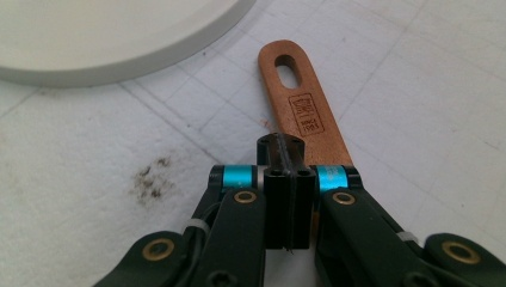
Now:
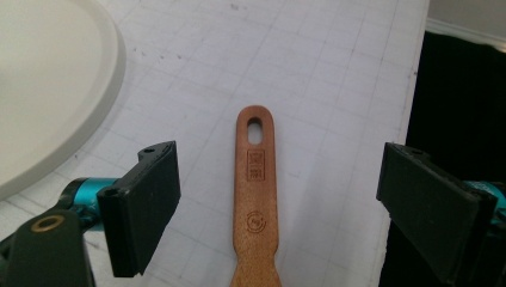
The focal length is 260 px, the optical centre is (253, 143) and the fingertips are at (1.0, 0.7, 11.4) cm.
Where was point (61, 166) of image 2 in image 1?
[185, 61]
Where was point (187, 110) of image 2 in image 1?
[347, 33]
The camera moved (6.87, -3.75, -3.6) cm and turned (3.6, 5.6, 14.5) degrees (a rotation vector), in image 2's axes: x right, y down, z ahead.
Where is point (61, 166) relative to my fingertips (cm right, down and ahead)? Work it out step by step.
Same point in image 1: (185, 61)
Lens distortion: small
Without the rotation = (185, 61) rotated by (-3.6, -5.6, -14.5) degrees = (142, 99)
Shift in x = 142 - 61 = 81 px
Pixels from centre = 142 - 253 = -111 px
Depth = (focal length × move right - pixels from centre × move ahead) / shift = (260 × 6.87 - (-111) × (-3.6)) / 81 = (1786.2 - 399.6) / 81 = 1386.6 / 81 = 17.1 cm
Right of the camera = (x - centre x) × depth / focal length = (61 - 253) × 17.1 / 260 = -12.6 cm
Down from the camera = (y - centre y) × depth / focal length = (166 - 143) × 17.1 / 260 = 1.5 cm
From the fingertips = (right, down, depth) - fingertips = (-12.6, 1.5, 17.1) - (1.0, 0.7, 11.4) = (-13.6, 0.8, 5.7) cm
Between the fingers? no
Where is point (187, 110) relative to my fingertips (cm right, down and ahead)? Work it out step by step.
Same point in image 1: (347, 33)
Lens distortion: small
Without the rotation = (347, 33) rotated by (-3.6, -5.6, -14.5) degrees = (291, 38)
Shift in x = 291 - 187 = 104 px
Pixels from centre = 291 - 253 = 38 px
Depth = (focal length × move right - pixels from centre × move ahead) / shift = (260 × 6.87 - 38 × (-3.6)) / 104 = (1786.2 - (-136.8)) / 104 = 1923 / 104 = 18.5 cm
Right of the camera = (x - centre x) × depth / focal length = (187 - 253) × 18.5 / 260 = -4.7 cm
Down from the camera = (y - centre y) × depth / focal length = (110 - 143) × 18.5 / 260 = -2.3 cm
From the fingertips = (right, down, depth) - fingertips = (-4.7, -2.3, 18.5) - (1.0, 0.7, 11.4) = (-5.7, -3.0, 7.1) cm
Between the fingers? no
